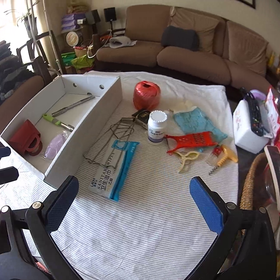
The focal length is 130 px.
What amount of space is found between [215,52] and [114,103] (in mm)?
1394

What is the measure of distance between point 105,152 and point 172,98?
352mm

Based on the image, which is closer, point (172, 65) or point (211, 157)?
point (211, 157)

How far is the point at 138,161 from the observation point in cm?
35.1

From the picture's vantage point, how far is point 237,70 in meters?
0.846

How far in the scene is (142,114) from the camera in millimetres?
416

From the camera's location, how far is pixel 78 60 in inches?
48.66

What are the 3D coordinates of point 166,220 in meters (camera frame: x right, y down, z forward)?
(0.062, 0.181, 0.257)

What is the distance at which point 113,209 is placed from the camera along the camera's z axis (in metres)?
0.274

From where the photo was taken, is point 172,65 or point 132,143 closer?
point 132,143

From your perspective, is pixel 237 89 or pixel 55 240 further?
pixel 237 89

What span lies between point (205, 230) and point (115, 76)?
54.2 cm

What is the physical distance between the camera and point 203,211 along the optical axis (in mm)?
80

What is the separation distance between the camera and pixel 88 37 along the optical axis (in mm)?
1402

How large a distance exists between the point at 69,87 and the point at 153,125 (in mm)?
467

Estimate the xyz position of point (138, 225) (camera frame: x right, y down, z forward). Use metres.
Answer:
(-0.002, 0.190, 0.251)

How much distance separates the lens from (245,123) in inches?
12.54
